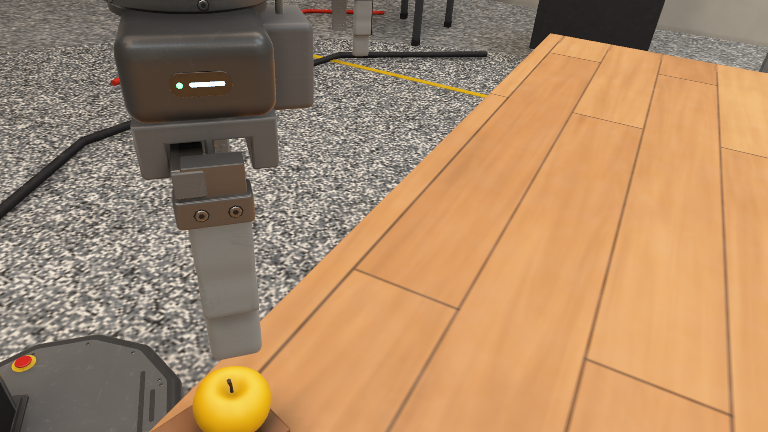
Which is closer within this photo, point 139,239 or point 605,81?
point 605,81

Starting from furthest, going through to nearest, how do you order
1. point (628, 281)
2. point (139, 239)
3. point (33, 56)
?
1. point (33, 56)
2. point (139, 239)
3. point (628, 281)

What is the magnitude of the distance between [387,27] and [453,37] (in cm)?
59.3

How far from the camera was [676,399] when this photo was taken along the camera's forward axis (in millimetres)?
486

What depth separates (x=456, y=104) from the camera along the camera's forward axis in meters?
3.313

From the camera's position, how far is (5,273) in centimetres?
182.0

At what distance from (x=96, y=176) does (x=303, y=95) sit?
8.143 ft

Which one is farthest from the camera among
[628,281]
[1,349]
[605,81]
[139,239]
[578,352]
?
[139,239]

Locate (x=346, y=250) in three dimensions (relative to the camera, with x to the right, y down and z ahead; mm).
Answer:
(-45, 41, 637)

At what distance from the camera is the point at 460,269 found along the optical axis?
62.1 cm

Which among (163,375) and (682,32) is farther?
(682,32)

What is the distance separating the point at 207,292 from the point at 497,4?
608.7 centimetres

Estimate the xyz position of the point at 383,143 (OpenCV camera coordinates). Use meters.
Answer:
(-0.003, -0.383, 2.807)

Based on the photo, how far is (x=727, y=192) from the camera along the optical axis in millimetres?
812

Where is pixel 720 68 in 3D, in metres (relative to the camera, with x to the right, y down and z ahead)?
(0.845, -0.371, 1.336)

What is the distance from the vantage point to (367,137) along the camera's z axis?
285.5cm

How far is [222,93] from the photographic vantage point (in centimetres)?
17.1

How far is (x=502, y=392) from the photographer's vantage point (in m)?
0.481

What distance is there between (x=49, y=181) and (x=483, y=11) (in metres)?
4.384

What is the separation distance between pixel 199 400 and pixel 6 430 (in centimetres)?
94.2

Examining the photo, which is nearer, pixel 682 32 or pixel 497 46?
pixel 497 46

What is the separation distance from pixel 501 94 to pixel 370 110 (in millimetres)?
2119

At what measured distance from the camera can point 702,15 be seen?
502.1 centimetres
